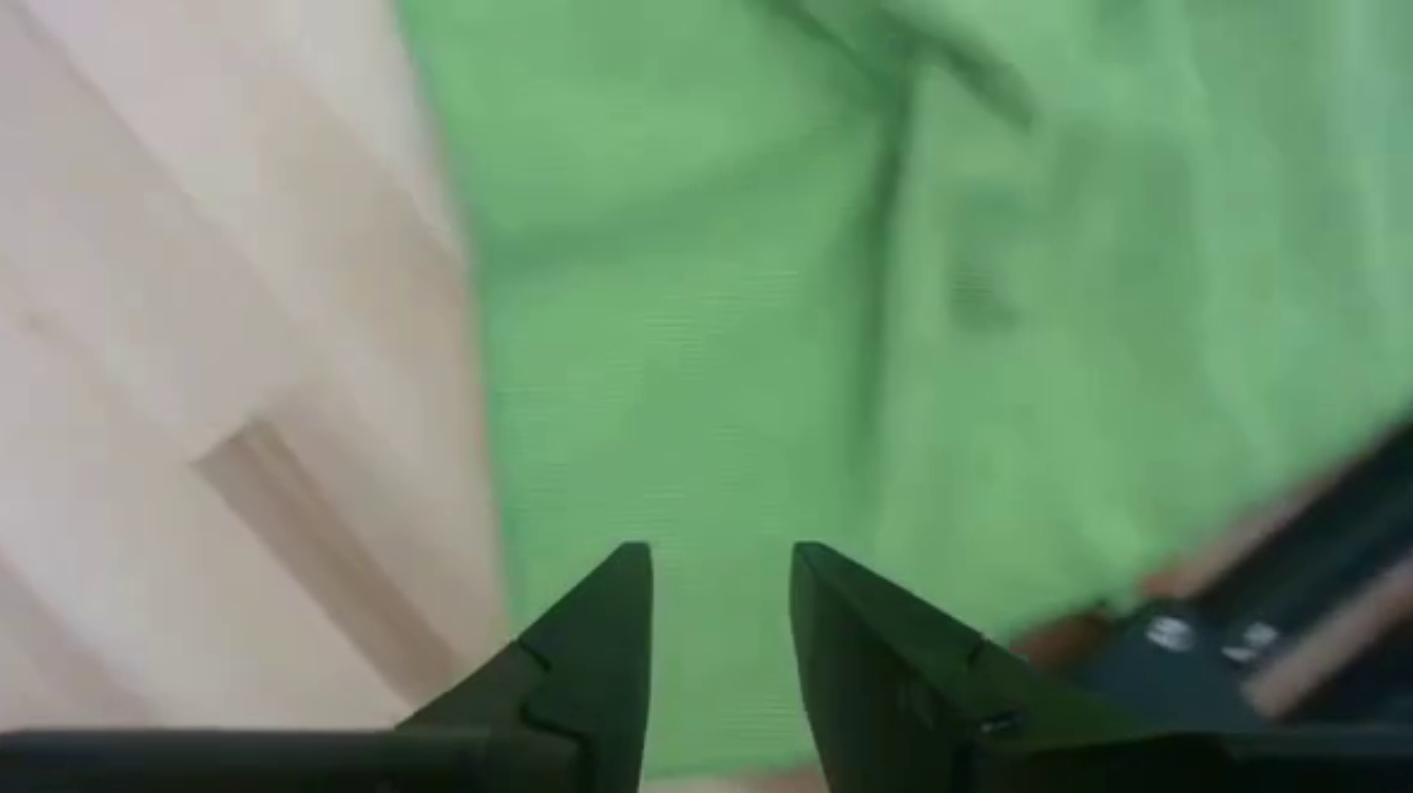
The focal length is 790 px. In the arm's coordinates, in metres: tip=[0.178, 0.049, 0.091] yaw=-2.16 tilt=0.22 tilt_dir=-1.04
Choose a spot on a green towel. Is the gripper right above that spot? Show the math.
Green towel: pixel (940, 263)
Going straight down, the gripper lands at: (650, 442)
Offset right in the image ≈ 0.082 m
Offset up in the image ≈ 0.049 m
Image right, in the arm's axes = (cos(yaw), sin(yaw)) = (cos(-2.16), sin(-2.16)) = (-0.556, -0.831)
Image up, in the arm's axes = (-sin(yaw), cos(yaw)) = (0.831, -0.556)
Move = offset right × image right + offset up × image up = 0.082 × (-0.556, -0.831) + 0.049 × (0.831, -0.556) = (-0.005, -0.095) m
Target = tip + move = (0.178, 0.049) + (-0.005, -0.095) = (0.173, -0.046) m
Length of the move = √((-0.005)² + (-0.095)²) = 0.095 m
Lined up (within 0.02 m)? 0.095 ≥ 0.02, so no
